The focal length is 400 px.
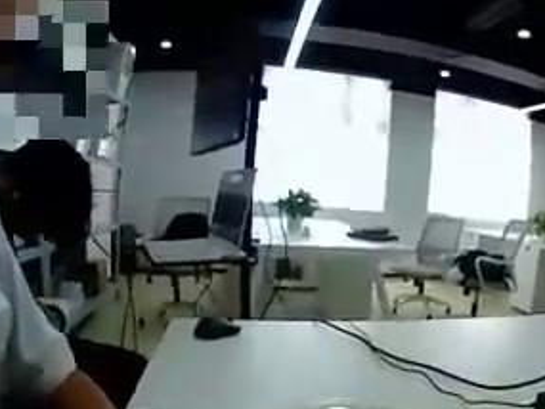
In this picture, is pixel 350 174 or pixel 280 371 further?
pixel 350 174

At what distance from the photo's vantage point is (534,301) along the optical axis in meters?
3.152

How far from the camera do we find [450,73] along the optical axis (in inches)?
193.24

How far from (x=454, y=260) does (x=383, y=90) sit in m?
2.849

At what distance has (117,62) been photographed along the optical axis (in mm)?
3352

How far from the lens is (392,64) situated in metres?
4.892

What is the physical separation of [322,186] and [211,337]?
4346 millimetres

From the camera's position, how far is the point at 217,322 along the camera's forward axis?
0.802 metres

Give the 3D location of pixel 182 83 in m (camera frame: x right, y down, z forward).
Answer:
(-1.129, -1.501, 4.743)

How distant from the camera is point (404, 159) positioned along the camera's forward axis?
5.074 m

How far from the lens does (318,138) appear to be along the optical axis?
16.495 ft

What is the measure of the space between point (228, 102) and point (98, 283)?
8.902 ft

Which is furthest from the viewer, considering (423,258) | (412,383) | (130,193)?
(130,193)

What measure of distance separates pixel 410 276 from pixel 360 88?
2721 millimetres

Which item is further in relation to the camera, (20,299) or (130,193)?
(130,193)

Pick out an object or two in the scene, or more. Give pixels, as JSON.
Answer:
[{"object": "cable", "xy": [444, 375]}]

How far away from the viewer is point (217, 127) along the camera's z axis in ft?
4.301

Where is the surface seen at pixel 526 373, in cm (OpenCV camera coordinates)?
(45.3, 29.9, 57.4)
